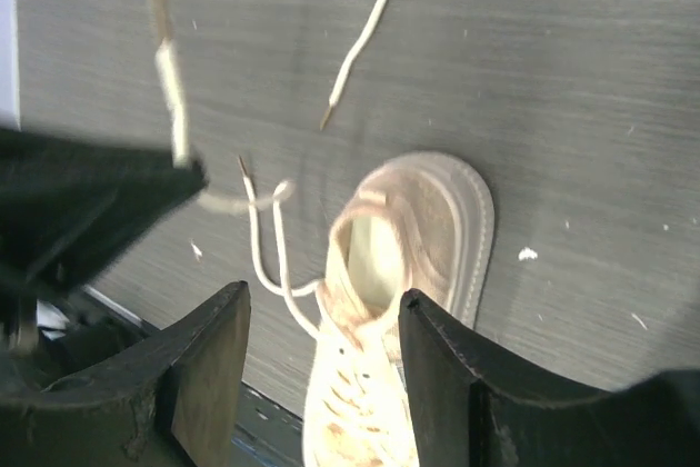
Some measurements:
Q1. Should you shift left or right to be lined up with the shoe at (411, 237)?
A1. It's right for the shoe at (411, 237).

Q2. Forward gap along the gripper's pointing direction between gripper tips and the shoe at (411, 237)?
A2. Approx. 0.066 m.

